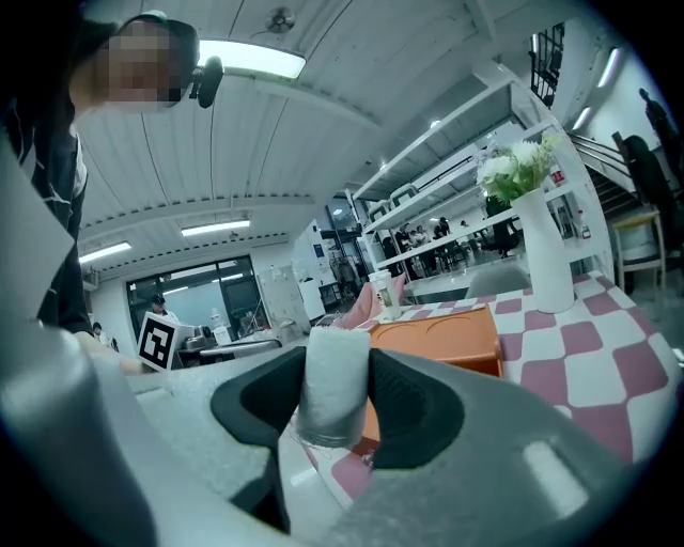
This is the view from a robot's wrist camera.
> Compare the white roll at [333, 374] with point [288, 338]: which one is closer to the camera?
the white roll at [333, 374]
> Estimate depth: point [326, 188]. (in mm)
3002 millimeters
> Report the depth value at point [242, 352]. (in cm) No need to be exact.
18 centimeters
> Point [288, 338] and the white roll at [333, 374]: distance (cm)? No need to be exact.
414 centimeters
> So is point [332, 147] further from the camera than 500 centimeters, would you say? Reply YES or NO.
NO
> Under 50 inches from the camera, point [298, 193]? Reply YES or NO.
NO
